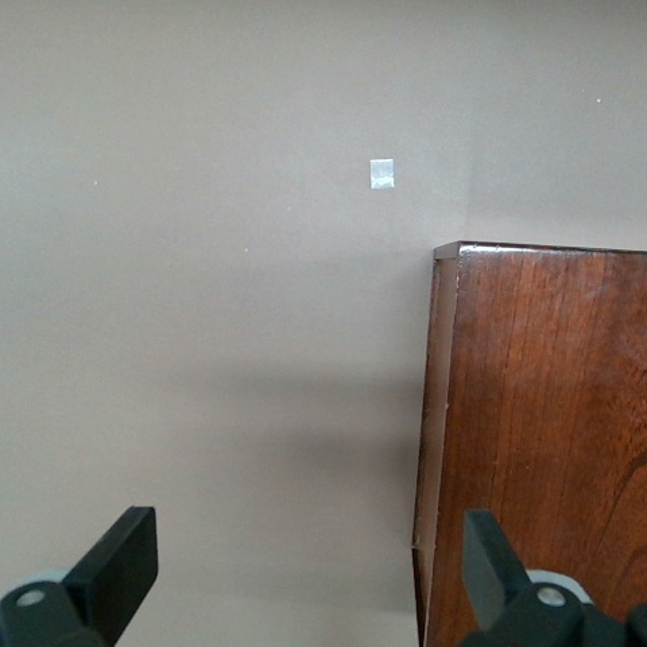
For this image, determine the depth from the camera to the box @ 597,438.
Approx. 14.0in
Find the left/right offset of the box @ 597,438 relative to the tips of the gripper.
7.2in to the right
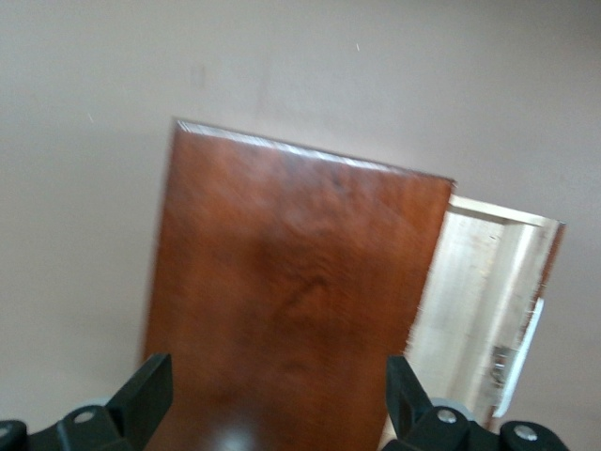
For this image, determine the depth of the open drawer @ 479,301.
Approx. 17.0in
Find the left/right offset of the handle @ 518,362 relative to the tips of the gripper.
9.5in to the right
